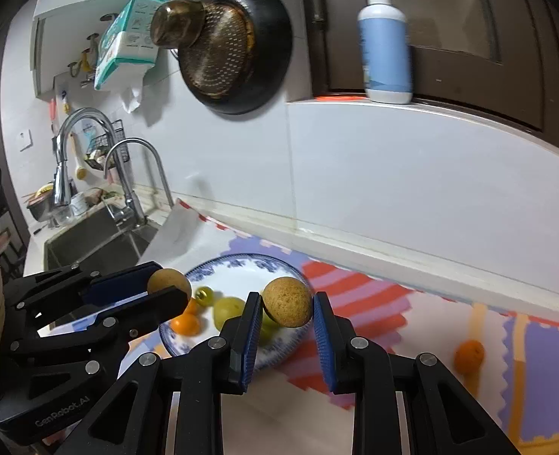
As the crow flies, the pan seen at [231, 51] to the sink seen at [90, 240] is 0.708 m.
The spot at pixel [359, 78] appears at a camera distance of 0.270 m.
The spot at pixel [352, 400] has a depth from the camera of 0.181 m.
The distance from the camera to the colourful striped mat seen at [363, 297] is 0.295 m.
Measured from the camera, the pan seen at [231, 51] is 0.237 m away.
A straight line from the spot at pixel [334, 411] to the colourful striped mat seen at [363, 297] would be 0.161 m long.
